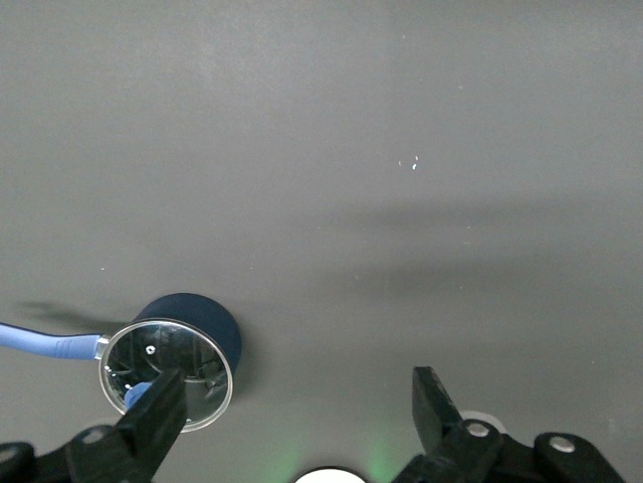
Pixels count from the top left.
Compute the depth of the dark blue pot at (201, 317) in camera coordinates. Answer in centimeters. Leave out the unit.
51.8

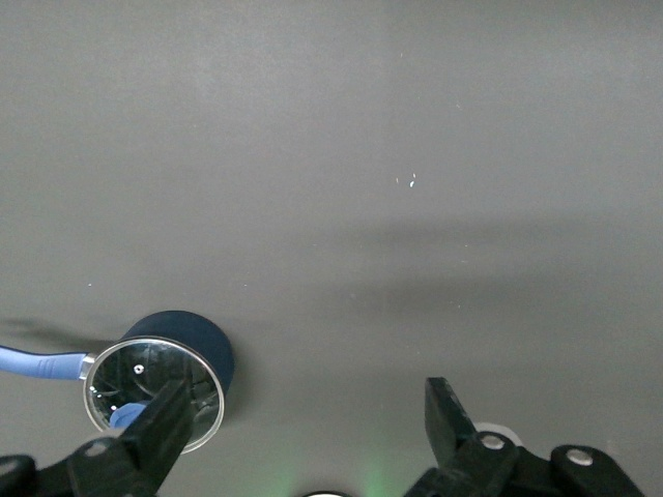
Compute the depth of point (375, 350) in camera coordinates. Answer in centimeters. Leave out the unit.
57.2

